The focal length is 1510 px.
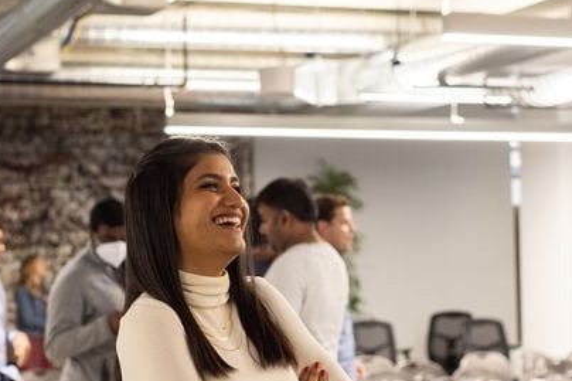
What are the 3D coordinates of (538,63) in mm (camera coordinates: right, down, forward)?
(2126, -1071, 12736)

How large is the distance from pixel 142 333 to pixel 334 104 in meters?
11.1

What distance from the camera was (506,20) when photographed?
24.8 ft

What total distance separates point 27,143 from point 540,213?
6.02 metres

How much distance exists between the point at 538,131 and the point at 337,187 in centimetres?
502

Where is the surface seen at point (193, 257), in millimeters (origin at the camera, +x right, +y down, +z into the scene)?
(-170, 122, 2762)

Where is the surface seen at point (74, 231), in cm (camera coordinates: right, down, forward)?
(-239, 46, 1701)

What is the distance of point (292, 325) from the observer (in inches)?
113

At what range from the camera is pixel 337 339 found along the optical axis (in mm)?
6477

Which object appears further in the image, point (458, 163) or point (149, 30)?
point (458, 163)

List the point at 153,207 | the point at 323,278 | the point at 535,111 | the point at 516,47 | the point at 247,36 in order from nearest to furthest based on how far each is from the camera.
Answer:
the point at 153,207 → the point at 323,278 → the point at 516,47 → the point at 247,36 → the point at 535,111

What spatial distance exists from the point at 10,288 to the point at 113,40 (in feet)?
14.4

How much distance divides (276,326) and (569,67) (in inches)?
413

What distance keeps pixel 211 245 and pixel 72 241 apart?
47.4ft

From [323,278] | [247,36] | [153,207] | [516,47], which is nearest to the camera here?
[153,207]

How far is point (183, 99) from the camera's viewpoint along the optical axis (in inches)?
601

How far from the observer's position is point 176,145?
2812mm

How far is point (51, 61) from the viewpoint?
13.4 metres

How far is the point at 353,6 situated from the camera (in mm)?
14151

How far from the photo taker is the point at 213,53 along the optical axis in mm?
16270

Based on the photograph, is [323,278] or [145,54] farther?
[145,54]

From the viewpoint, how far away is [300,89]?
13.3 meters

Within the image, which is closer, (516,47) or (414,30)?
(516,47)
